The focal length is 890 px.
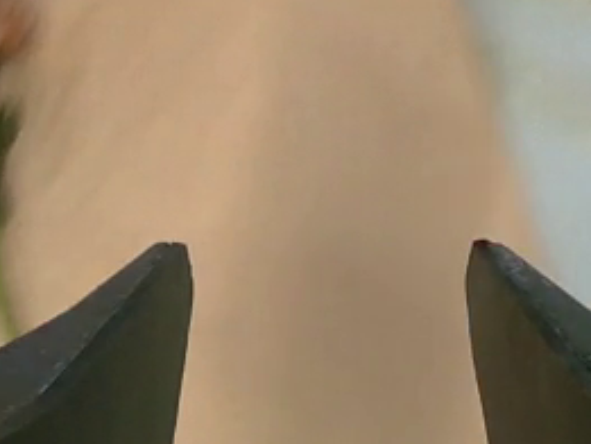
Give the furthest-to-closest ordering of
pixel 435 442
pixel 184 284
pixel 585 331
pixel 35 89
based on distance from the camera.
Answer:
1. pixel 35 89
2. pixel 435 442
3. pixel 184 284
4. pixel 585 331

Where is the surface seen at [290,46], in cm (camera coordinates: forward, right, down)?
(45.7, -0.2, -9.1)

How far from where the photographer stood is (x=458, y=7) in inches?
16.93

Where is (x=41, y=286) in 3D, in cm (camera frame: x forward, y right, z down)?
(46.9, -13.1, 3.3)

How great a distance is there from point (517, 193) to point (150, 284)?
30.9 centimetres

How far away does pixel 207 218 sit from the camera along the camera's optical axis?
17.70 inches

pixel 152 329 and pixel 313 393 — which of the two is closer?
pixel 152 329

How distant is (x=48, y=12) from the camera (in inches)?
20.29

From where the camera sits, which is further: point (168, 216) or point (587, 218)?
point (168, 216)

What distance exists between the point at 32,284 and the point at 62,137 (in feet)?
0.27

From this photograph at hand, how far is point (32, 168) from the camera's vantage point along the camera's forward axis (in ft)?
1.60

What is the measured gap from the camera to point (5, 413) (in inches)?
3.21

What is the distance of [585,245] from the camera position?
1.282ft

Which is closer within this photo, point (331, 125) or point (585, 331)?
point (585, 331)

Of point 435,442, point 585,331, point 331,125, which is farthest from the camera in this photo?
point 331,125

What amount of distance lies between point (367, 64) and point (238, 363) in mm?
159

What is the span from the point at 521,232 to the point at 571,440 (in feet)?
1.07

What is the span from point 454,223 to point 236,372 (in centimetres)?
12.4

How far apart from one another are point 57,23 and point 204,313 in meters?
0.20

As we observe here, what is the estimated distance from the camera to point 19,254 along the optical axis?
47.7cm

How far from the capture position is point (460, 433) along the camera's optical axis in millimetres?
386

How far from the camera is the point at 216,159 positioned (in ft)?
1.50

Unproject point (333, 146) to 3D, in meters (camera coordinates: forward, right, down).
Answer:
(0.438, 0.019, -0.038)
